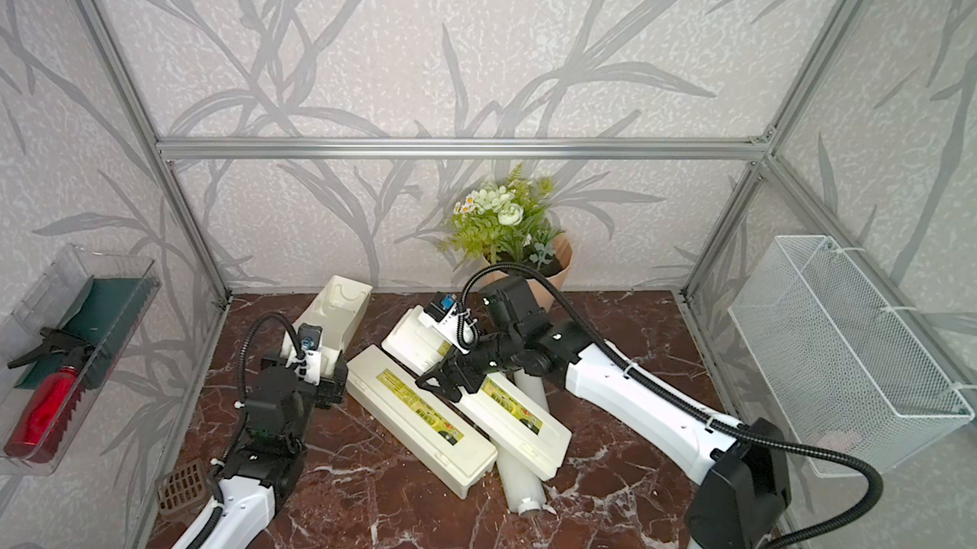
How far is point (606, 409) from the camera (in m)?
0.567
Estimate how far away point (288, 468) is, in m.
0.611
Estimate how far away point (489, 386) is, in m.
0.782
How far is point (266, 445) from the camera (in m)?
0.635
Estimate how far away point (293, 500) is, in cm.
89.7
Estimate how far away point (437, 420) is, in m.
0.901
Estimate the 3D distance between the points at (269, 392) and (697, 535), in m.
0.503
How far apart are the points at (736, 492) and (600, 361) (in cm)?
18.5
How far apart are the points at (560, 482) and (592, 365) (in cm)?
43.0
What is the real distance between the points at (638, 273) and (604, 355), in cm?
77.6
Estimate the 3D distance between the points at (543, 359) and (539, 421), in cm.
23.3
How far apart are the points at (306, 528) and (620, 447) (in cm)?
61.1
